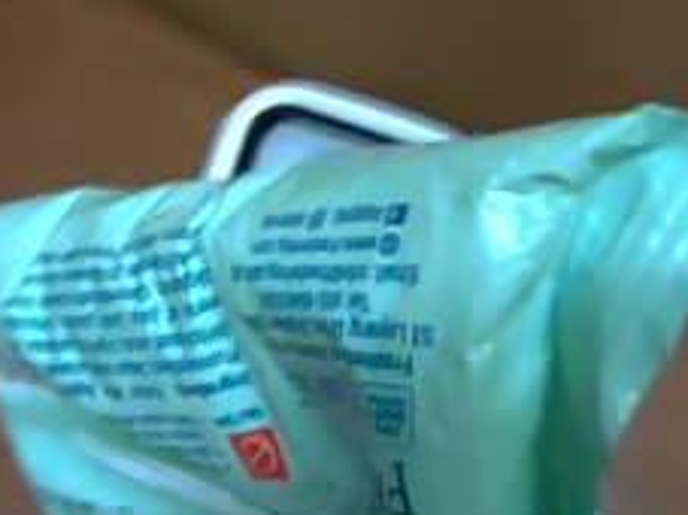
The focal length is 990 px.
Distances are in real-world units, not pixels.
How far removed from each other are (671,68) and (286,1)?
164 millimetres

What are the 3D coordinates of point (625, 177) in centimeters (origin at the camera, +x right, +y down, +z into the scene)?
(2.2, -0.6, 7.5)

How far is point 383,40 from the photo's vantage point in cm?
38.8

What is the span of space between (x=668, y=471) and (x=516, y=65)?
0.167 m

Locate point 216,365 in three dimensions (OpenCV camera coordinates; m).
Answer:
(-0.012, 0.010, 0.094)

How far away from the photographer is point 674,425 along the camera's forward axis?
14.93 inches

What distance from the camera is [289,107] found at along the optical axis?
1.047 feet

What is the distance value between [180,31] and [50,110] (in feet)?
0.222

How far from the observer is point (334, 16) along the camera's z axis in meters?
0.394

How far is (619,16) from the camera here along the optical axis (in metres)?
0.311

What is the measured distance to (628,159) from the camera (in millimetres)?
75

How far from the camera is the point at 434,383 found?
0.239 feet

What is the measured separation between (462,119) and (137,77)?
0.139 m

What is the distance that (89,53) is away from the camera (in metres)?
0.431
